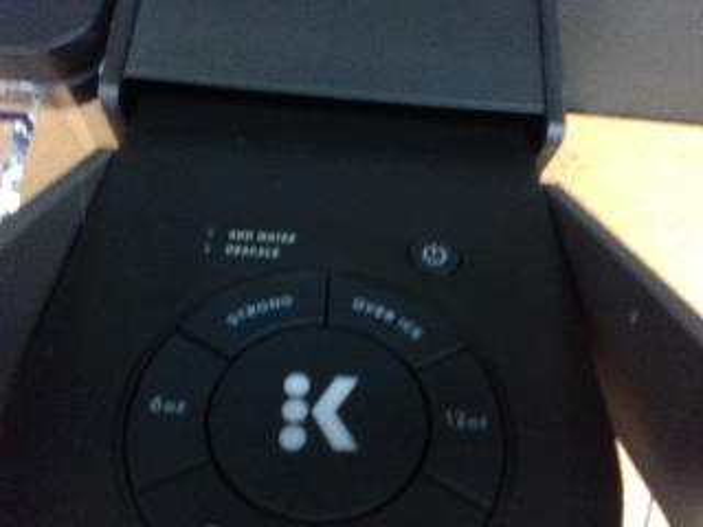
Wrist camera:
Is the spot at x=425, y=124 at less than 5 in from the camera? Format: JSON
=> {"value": false}
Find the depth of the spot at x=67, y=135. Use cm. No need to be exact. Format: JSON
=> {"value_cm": 21}
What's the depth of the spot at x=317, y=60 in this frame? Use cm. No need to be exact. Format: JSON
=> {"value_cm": 18}
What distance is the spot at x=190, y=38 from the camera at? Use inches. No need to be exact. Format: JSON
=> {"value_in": 7}
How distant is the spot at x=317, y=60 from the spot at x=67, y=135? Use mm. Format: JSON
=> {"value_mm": 83}
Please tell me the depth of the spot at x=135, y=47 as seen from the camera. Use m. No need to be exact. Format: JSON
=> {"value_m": 0.18}
